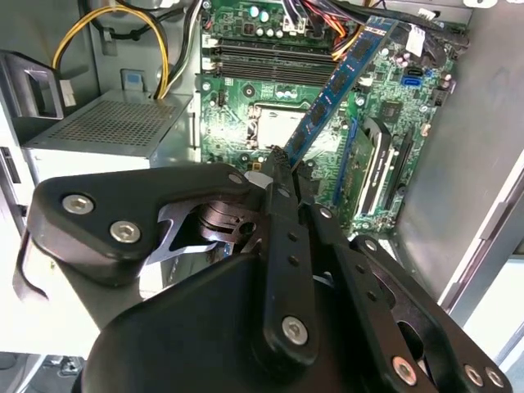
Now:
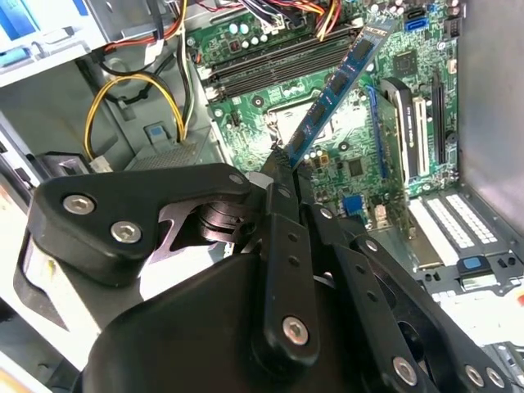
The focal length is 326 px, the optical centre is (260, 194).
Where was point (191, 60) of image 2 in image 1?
[199, 23]
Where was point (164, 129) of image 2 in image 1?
[143, 80]
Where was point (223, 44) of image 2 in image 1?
[238, 22]
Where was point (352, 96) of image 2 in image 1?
[335, 121]
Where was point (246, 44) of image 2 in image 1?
[260, 32]
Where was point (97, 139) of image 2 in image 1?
[68, 61]
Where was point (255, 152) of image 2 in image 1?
[227, 138]
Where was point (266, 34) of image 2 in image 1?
[283, 31]
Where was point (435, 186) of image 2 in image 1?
[372, 227]
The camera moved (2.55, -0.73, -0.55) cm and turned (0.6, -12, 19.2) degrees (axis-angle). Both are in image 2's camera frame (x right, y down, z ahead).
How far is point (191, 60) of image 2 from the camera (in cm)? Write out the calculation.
Match in image 1: (199, 23)
Lens distortion: small
Without the rotation = (199, 23) rotated by (-0.6, 12, -19.2) degrees = (217, 50)
Disparity in x = 217 - 191 = 26 px
Pixels from centre = 217 - 260 = -43 px
Depth = (focal length * move right - pixels from centre * move ahead) / disparity = (326 * 2.55 - (-43) * (-0.55)) / 26 = (831.3 - 23.65) / 26 = 807.65 / 26 = 31.1 cm
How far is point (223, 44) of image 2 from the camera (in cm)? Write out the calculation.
Match in image 1: (238, 22)
Lens distortion: small
Without the rotation = (238, 22) rotated by (-0.6, 12, -19.2) degrees = (251, 33)
Disparity in x = 251 - 223 = 28 px
Pixels from centre = 251 - 260 = -9 px
Depth = (focal length * move right - pixels from centre * move ahead) / disparity = (326 * 2.55 - (-9) * (-0.55)) / 28 = (831.3 - 4.95) / 28 = 826.35 / 28 = 29.5 cm
